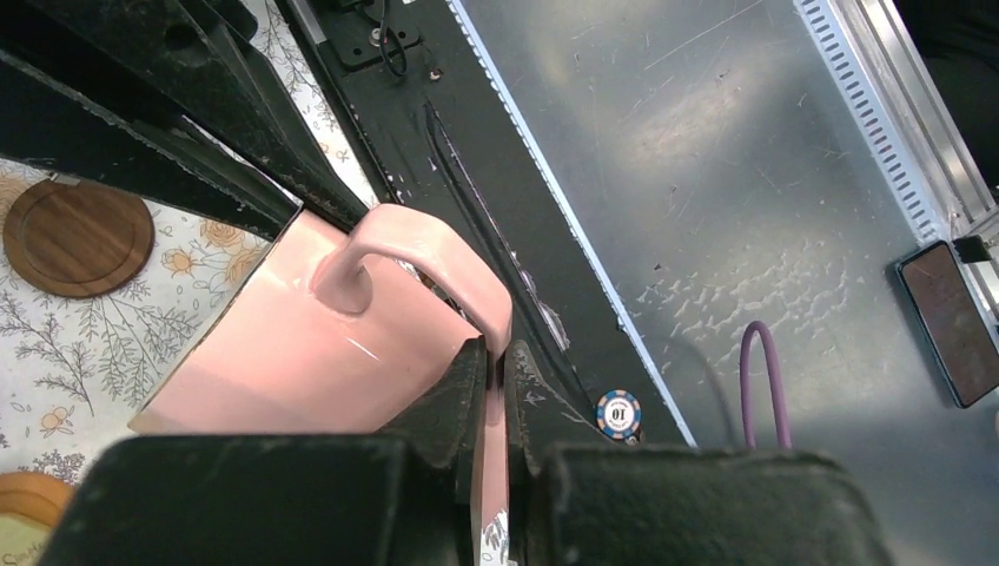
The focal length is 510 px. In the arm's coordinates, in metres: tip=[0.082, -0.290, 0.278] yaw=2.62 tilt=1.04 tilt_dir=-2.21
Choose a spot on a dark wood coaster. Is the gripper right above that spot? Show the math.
Dark wood coaster: at (78, 226)
Spot straight below the gripper: (429, 362)
Gap right in the picture ≈ -0.250 m
Gap up in the picture ≈ 0.093 m
Picture right, in the arm's axes = (cos(yaw), sin(yaw)) = (cos(2.62), sin(2.62)) = (-0.867, 0.498)
Picture up, in the arm's axes = (-sin(yaw), cos(yaw)) = (-0.498, -0.867)
Move = gap right * picture right + gap up * picture up = -0.250 * (-0.867, 0.498) + 0.093 * (-0.498, -0.867) = (0.170, -0.205) m
Goal = tip + move = (0.082, -0.290) + (0.170, -0.205) = (0.252, -0.495) m
Length of the move = sqrt(0.170^2 + (-0.205)^2) = 0.266 m
Lined up (within 0.02 m)? 0.266 >= 0.02, so no
